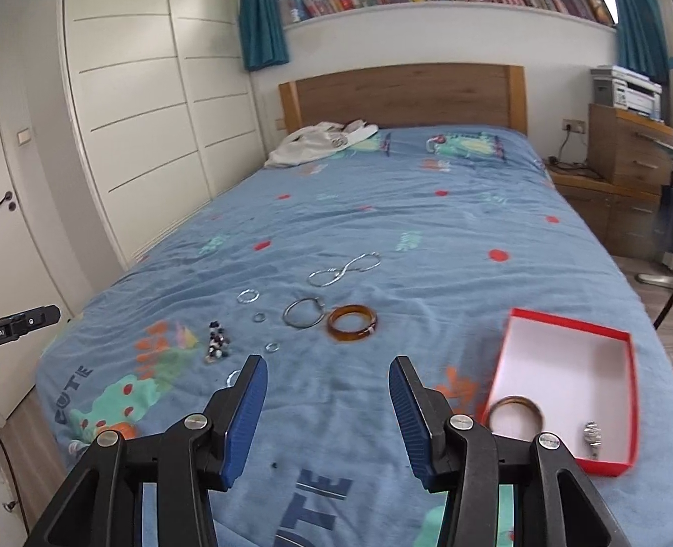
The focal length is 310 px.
Q: The red box located at (571,325) closer than the headboard located at (400,92)?
A: Yes.
Q: Using depth, how far is the headboard located at (400,92) from the red box located at (571,325)?
A: 171.4 centimetres.
Q: Distance, pixel (555,264) to pixel (161,182)?
A: 161.8 centimetres.
Q: Checking: how far is pixel (378,200) from my camera right now?
A: 91.0 centimetres.
Q: Relative to the camera, is pixel (509,253) nearer than pixel (381,91)?
A: Yes.
Q: Depth estimate for pixel (429,155), please.
A: 131.6 centimetres.
Q: Compute the depth of pixel (161,182) in camera coordinates.
A: 132.8 centimetres.
